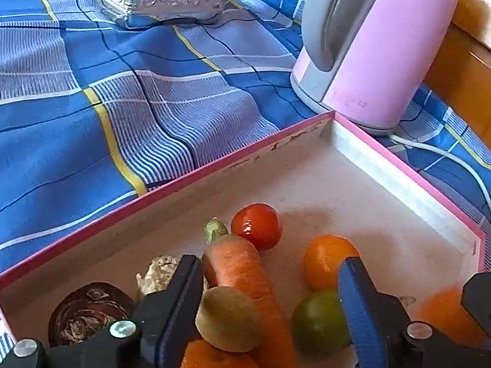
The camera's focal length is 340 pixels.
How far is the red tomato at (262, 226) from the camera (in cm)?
18.7
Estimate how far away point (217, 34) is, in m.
0.438
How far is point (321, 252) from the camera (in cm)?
17.7
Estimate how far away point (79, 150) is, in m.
0.193
